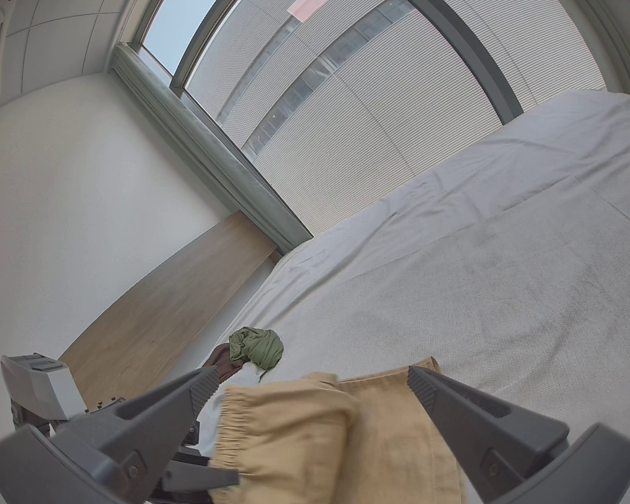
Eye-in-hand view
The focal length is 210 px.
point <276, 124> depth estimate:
1185 mm
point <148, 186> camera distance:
1074 mm
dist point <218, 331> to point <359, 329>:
917 mm
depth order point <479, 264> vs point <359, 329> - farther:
Point <359, 329>
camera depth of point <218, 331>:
988 mm
